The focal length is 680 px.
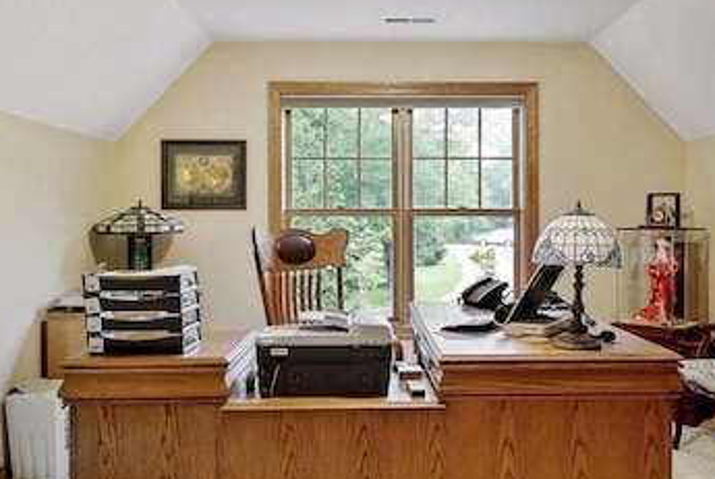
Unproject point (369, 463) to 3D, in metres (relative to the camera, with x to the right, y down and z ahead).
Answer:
(0.05, 0.78, 2.39)

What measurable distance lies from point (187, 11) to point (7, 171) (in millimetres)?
1374

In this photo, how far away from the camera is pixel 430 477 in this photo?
94.0 inches

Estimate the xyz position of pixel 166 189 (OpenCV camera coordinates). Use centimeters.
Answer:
(-133, -35, 478)

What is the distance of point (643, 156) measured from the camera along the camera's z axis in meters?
4.77

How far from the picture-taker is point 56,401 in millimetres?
3387

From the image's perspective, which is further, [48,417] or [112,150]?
[112,150]

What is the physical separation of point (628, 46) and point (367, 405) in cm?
316

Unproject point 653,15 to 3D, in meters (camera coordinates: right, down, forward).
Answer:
(1.71, -1.29, 3.82)

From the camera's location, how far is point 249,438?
2.38 metres

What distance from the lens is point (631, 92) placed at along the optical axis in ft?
15.6

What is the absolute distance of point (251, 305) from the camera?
4793 millimetres

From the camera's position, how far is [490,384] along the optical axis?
2.36m

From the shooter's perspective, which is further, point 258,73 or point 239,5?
point 258,73

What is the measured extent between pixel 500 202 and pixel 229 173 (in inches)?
78.0

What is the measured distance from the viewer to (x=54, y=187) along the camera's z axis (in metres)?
3.94

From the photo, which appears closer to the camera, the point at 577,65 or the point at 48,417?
the point at 48,417

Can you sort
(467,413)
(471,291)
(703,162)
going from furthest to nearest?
(703,162)
(471,291)
(467,413)

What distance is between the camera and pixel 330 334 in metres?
2.48

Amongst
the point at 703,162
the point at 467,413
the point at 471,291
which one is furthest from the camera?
the point at 703,162

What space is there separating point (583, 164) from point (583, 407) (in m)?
2.78

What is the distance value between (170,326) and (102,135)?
2.59 meters

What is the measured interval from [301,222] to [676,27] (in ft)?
9.03
